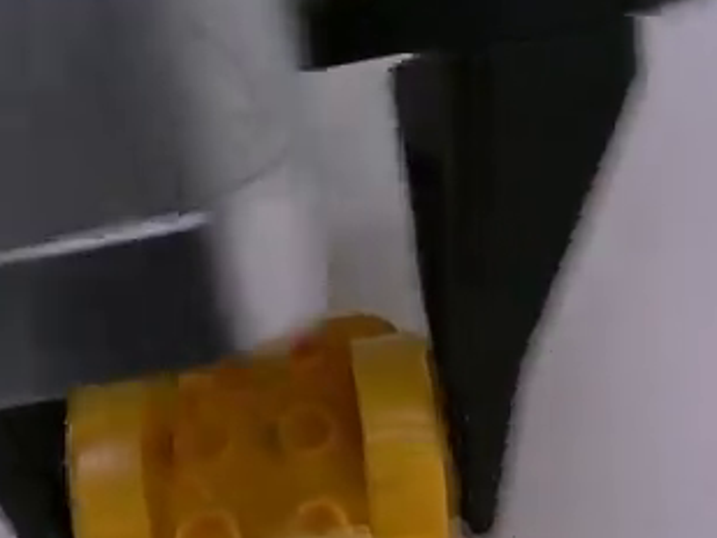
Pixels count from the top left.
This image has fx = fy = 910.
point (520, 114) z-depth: 100 mm
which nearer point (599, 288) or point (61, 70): point (61, 70)
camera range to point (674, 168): 202 mm
